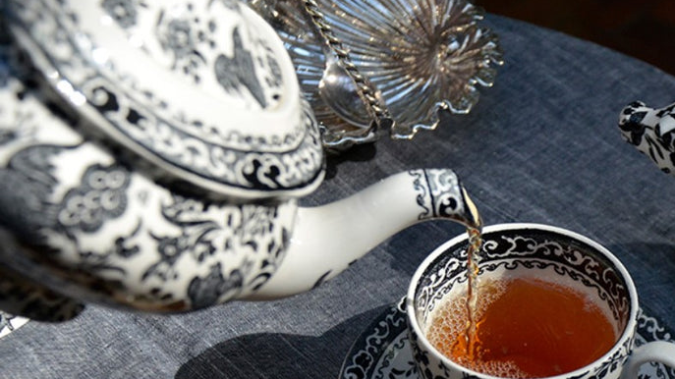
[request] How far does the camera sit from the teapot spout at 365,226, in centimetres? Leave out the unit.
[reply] 55
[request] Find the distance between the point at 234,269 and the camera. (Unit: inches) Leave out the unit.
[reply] 20
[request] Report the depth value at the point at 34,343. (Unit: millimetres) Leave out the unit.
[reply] 678
